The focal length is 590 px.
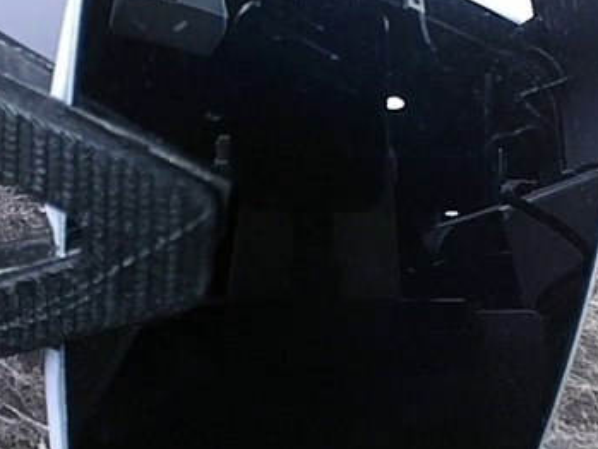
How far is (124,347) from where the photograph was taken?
0.243 feet

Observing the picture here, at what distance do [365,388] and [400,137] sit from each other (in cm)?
3.5

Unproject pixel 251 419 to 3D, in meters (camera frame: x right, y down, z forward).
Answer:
(-0.007, 0.027, 0.079)

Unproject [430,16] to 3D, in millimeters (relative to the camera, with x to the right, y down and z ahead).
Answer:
(17, -26, 70)

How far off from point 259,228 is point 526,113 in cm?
3.9

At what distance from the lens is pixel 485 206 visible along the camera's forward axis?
0.252ft

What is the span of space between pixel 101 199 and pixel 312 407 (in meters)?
0.041

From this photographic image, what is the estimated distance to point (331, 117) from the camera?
0.072m

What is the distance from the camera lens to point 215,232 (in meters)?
0.066

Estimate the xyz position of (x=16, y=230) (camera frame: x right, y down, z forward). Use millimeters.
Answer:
(-261, 6, 500)

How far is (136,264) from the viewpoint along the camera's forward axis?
0.210 feet

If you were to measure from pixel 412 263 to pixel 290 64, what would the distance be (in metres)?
0.030

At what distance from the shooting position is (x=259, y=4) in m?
0.067

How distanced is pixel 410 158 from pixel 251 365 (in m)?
0.035

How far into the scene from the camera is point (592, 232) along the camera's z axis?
78mm

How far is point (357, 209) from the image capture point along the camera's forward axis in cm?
7.5

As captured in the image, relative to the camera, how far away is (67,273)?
0.205 ft

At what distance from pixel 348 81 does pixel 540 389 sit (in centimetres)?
5.4
